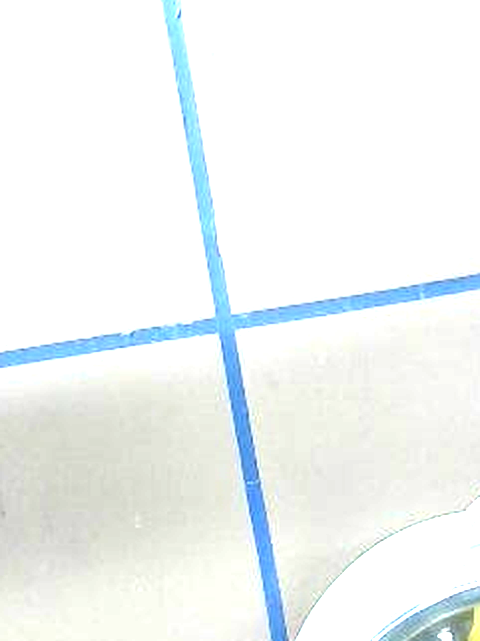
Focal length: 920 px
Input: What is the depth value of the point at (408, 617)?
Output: 424 mm
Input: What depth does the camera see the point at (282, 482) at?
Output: 559 mm
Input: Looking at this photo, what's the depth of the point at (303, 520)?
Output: 558 mm
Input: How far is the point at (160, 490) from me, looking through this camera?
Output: 563 mm
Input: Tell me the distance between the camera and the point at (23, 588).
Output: 568 mm
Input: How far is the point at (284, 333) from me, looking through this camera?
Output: 559 mm
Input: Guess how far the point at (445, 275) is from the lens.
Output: 553 mm
